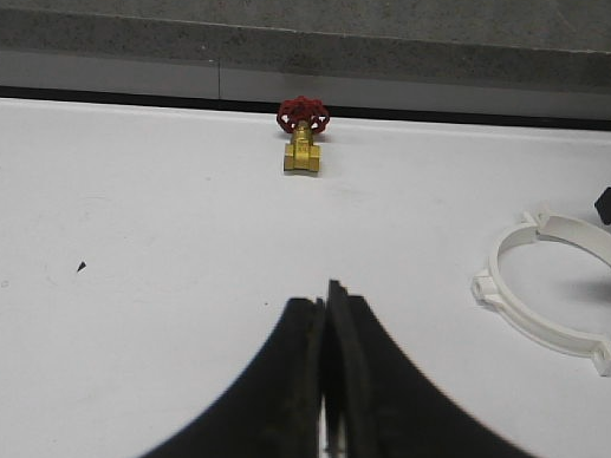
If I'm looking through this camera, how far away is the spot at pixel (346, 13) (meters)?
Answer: 0.578 meters
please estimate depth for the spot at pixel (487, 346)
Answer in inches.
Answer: 16.3 inches
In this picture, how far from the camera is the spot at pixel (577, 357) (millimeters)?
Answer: 411 millimeters
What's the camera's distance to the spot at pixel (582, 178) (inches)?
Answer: 22.4 inches
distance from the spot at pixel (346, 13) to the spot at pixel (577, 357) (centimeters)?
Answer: 38.2 centimeters
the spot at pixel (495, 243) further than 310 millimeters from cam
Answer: yes
